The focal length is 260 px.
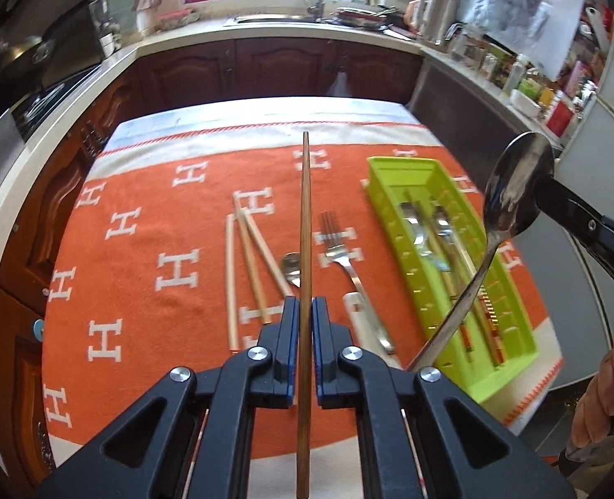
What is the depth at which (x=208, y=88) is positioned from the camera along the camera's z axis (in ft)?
2.40

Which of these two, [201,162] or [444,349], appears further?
[201,162]

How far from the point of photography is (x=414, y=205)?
0.997ft

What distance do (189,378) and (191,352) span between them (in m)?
0.16

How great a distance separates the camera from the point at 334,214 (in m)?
0.30

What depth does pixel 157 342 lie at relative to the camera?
199 millimetres

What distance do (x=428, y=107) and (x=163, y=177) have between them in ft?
3.24

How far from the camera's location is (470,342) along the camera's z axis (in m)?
0.22

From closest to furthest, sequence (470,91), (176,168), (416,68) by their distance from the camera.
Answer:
(176,168), (470,91), (416,68)

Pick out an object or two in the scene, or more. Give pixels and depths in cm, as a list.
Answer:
- green tray (410, 163): 31.9 cm
- small spoon (291, 266): 25.1 cm
- orange cloth (148, 305): 21.6 cm
- dark brown chopstick (305, 206): 15.6 cm
- fork (338, 247): 27.7 cm

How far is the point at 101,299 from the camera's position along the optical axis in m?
0.21

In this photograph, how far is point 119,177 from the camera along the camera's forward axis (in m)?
0.30

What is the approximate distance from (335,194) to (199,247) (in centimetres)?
17.9

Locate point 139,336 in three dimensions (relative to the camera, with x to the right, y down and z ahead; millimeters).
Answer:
(-161, 87, 197)

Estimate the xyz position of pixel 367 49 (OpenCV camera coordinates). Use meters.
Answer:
(0.234, -0.753, 0.723)

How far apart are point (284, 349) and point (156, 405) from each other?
48mm

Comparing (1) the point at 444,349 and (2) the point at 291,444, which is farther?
(1) the point at 444,349

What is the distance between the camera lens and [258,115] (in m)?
0.42
